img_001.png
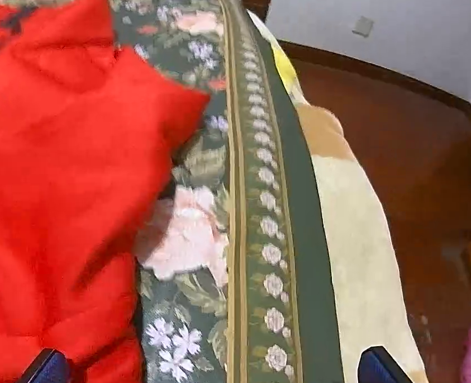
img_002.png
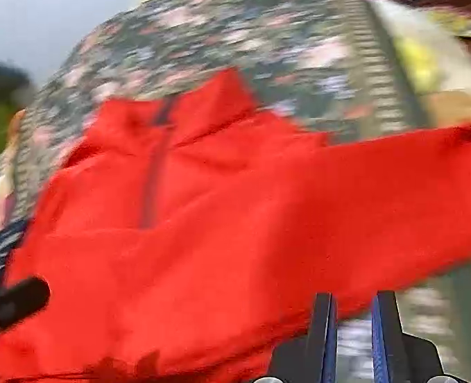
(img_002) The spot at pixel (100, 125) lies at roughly 51.7 centimeters from the camera.
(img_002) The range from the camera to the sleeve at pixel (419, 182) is 28.0 centimeters.
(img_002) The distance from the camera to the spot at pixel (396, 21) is 55.0 centimeters.
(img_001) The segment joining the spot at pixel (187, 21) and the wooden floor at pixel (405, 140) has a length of 122.0 centimeters.
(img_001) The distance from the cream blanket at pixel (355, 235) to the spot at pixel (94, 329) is 17.7 centimeters.
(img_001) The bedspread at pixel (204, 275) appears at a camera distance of 16.4 centimeters.
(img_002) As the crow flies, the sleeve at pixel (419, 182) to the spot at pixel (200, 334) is 18.3 centimeters.
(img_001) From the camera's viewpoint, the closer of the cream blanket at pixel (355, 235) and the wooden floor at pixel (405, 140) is the cream blanket.
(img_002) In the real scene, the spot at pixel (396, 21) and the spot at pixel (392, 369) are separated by 58.4 centimeters, point to point.
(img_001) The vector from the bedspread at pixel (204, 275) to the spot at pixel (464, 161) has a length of 163.2 centimeters.
